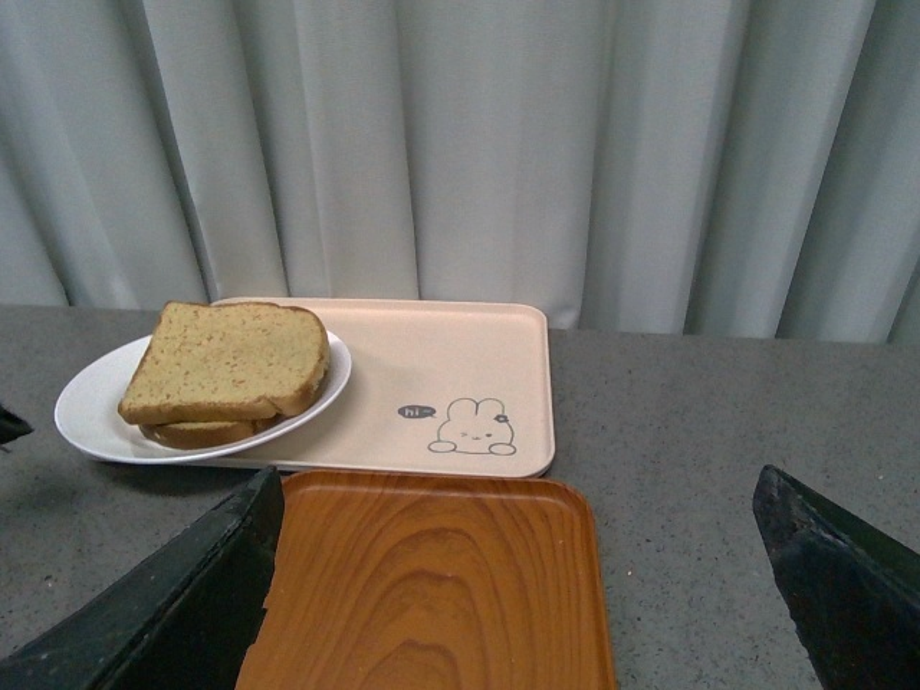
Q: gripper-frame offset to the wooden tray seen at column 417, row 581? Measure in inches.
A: 1.4 in to the left, 9.0 in down, 6.2 in forward
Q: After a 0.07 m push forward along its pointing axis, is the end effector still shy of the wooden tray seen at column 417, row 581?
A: yes
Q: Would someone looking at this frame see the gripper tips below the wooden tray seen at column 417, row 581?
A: no
